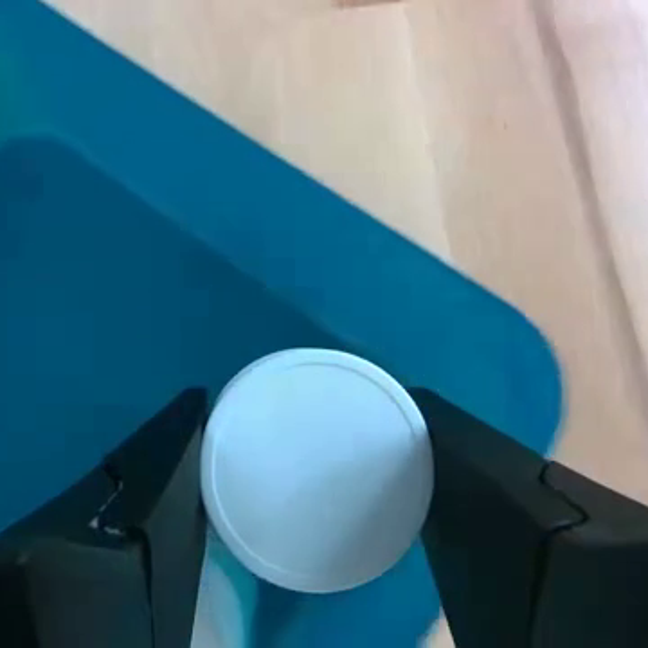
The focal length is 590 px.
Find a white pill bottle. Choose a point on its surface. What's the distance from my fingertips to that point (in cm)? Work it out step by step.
Where the fingertips would meet: at (320, 420), depth ≈ 10.9 cm
White pill bottle: at (317, 470), depth ≈ 8.7 cm
Ahead = object depth − fingertip depth = 8.7 − 10.9 = -2.2 cm
Right of the fingertips ≈ -0.2 cm
Down from the fingertips ≈ 0.4 cm
Straight-line distance = √(ahead² + right² + down²) = √((-2.2)² + (-0.2)² + 0.4²) = 2.2 cm
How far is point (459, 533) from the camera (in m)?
0.083
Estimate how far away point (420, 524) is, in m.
0.085
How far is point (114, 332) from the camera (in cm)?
18.2
